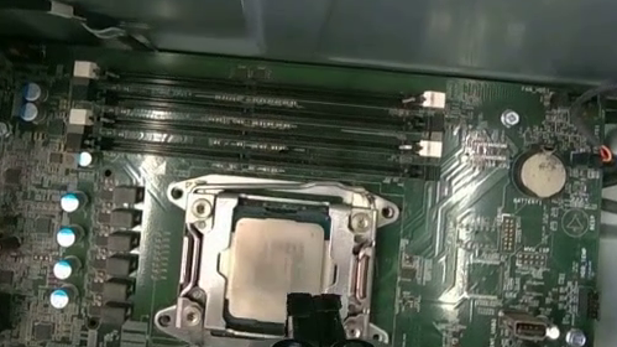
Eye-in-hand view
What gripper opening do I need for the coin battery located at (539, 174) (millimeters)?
Approx. 23 millimeters

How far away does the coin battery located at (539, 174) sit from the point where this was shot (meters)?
Approx. 0.213 meters

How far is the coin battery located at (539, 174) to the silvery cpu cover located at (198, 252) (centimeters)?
Approx. 15.3 centimeters

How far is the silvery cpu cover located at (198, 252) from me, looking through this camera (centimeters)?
Approx. 21.3 centimeters

